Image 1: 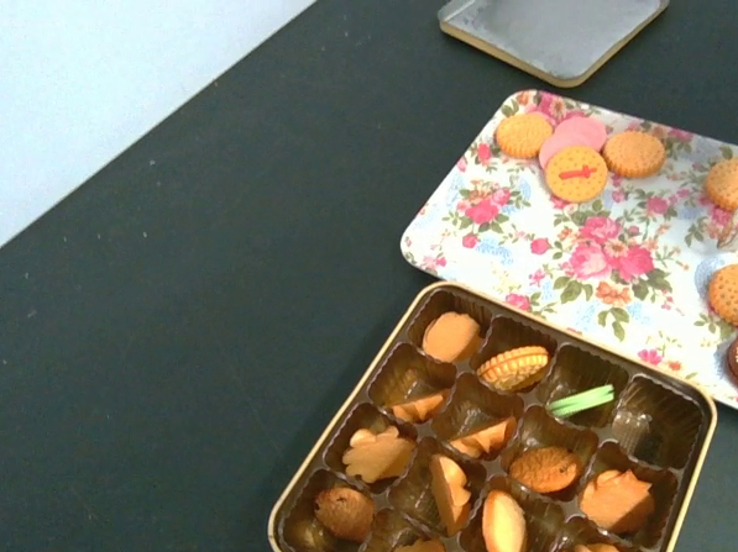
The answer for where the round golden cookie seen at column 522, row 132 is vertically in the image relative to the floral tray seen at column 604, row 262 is up.
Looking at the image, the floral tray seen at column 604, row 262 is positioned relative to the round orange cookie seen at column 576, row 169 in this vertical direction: down.
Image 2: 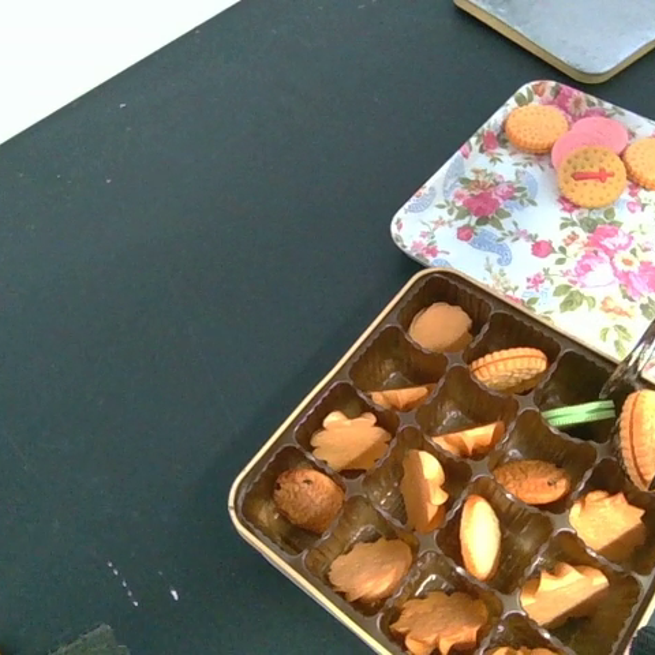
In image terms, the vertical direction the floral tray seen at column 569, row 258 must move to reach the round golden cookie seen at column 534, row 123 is up.
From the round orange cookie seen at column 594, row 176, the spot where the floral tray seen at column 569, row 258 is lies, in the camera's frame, 2.4 cm left, 6.1 cm down and 2.0 cm back.
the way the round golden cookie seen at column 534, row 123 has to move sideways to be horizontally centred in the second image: left.
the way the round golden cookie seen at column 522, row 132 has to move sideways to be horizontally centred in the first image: left.
